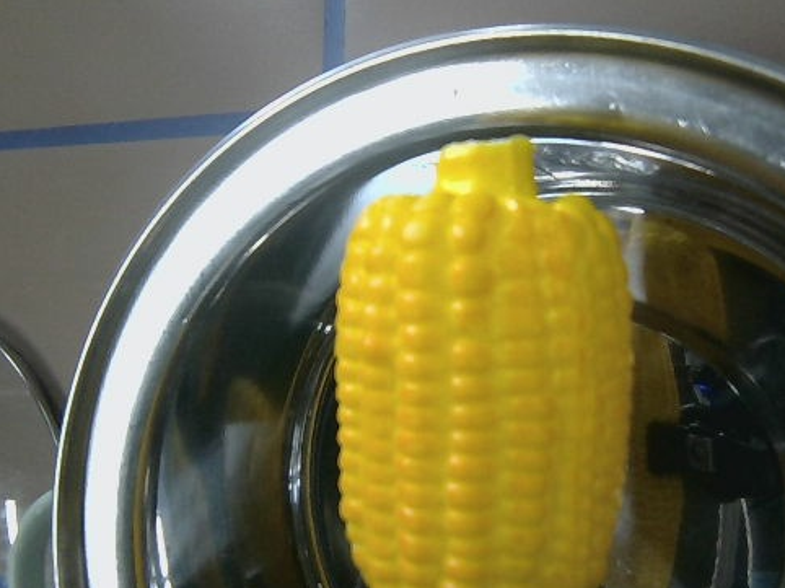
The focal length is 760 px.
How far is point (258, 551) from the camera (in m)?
0.237
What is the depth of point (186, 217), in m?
0.185
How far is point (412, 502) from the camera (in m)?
0.122
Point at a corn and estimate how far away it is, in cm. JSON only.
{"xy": [484, 321], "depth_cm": 11.5}
